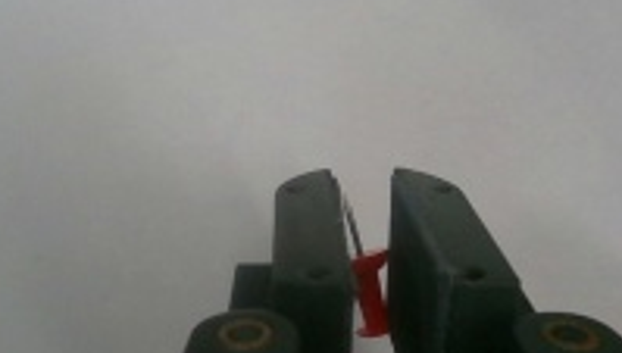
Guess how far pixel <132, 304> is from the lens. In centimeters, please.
14.2 cm

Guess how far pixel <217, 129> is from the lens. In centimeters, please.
15.1 cm

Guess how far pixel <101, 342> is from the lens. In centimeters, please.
14.0 cm

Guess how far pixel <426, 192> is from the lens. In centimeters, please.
9.7 cm

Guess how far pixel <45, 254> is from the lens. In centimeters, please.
14.6 cm

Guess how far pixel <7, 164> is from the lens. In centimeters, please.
15.3 cm

